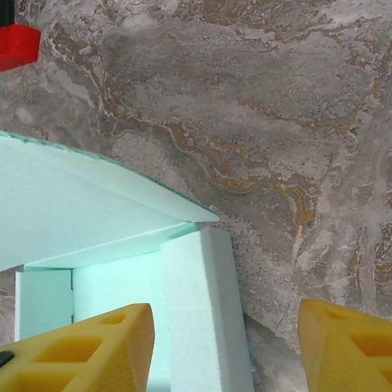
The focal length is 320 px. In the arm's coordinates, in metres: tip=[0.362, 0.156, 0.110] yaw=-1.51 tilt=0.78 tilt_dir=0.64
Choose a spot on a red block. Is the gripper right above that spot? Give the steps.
Red block: at (15, 45)
Going straight down, the gripper lands at: (305, 288)
Gap right in the image ≈ -0.263 m
Gap up in the image ≈ 0.226 m
Image right, in the arm's axes = (cos(yaw), sin(yaw)) = (cos(-1.51), sin(-1.51)) = (0.061, -0.998)
Image up, in the arm's axes = (-sin(yaw), cos(yaw)) = (0.998, 0.061)
Move = gap right × image right + gap up × image up = -0.263 × (0.061, -0.998) + 0.226 × (0.998, 0.061) = (0.210, 0.276) m
New position = tip + move = (0.362, 0.156) + (0.210, 0.276) = (0.572, 0.432) m
Distance to move = √(0.210² + 0.276²) = 0.347 m
Lined up (within 0.02 m)? 0.347 ≥ 0.02, so no
